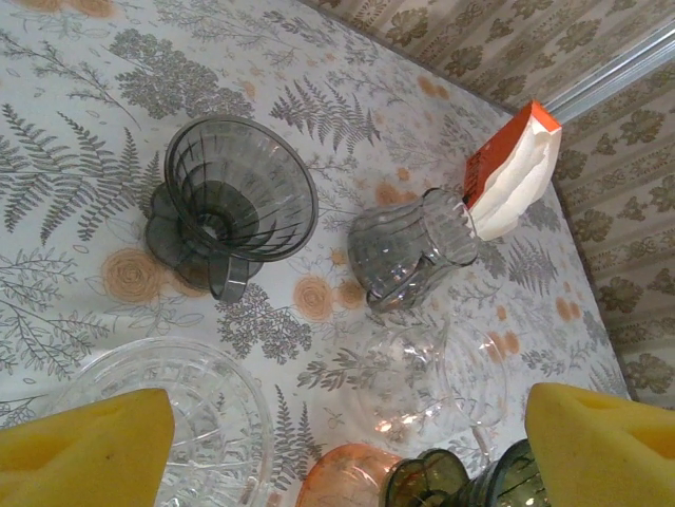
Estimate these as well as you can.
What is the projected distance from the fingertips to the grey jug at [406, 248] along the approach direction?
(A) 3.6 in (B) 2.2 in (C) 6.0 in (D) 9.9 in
D
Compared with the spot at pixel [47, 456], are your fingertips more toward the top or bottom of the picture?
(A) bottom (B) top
B
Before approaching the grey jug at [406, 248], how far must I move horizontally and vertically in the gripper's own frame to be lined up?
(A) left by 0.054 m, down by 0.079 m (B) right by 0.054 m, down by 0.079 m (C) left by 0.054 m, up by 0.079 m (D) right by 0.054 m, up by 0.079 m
B
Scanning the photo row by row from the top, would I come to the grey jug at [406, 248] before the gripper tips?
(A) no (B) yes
B
